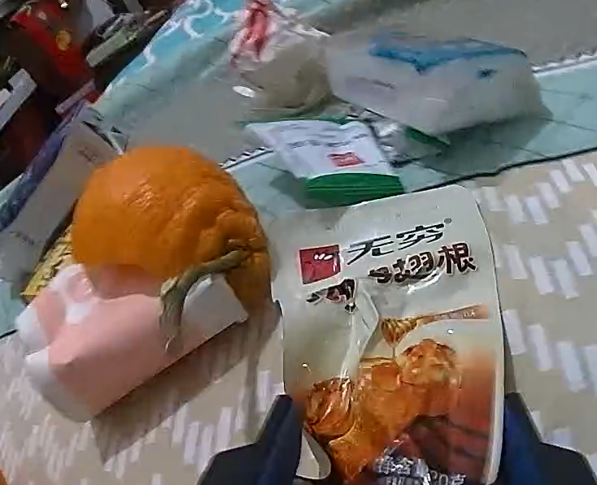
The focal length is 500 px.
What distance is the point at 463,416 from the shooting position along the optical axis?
98mm

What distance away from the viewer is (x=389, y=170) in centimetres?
21.0

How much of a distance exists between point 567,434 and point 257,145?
0.24 m

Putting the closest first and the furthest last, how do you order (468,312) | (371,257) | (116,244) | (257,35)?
(468,312) < (371,257) < (116,244) < (257,35)

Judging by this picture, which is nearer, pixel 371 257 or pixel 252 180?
pixel 371 257

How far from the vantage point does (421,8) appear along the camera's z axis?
37.7 centimetres

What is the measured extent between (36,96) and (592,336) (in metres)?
2.21

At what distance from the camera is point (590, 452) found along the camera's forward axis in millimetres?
98

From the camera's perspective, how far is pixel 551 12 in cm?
28.4

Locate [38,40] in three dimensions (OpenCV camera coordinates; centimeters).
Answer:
(-109.1, -82.9, 173.0)

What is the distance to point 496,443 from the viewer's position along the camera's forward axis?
93mm

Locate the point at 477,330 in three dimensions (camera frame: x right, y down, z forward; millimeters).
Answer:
(42, 20, 111)

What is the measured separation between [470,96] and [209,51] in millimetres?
395

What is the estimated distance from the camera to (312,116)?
0.30 m

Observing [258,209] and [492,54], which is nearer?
[492,54]

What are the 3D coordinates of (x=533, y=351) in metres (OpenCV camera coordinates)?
(0.065, 0.030, 0.126)

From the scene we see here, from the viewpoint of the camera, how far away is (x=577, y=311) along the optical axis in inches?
5.02

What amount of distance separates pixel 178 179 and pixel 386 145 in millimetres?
106

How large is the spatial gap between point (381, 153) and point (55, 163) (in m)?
0.21

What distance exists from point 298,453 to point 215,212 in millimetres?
93

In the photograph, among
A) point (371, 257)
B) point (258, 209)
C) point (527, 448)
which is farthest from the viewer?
point (258, 209)

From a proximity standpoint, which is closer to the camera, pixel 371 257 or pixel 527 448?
pixel 527 448

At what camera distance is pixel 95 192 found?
187 millimetres
